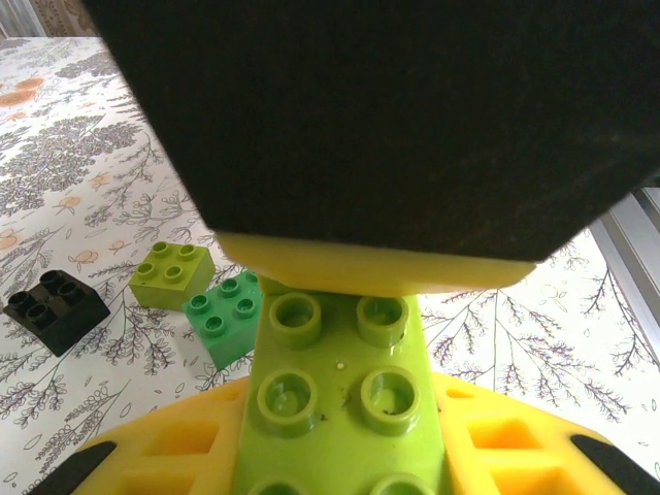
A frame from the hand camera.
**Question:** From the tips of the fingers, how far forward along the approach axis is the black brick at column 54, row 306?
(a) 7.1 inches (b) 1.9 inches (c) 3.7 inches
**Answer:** (c)

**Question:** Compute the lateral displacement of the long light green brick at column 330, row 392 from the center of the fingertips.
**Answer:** left by 0.1 inches

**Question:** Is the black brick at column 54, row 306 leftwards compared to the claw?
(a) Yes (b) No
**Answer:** (a)

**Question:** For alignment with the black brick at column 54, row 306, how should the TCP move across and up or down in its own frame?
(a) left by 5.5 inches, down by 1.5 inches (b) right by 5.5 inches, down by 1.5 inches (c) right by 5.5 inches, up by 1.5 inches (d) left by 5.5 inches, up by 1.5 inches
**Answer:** (a)

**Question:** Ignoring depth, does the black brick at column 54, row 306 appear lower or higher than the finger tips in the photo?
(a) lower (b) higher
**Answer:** (b)

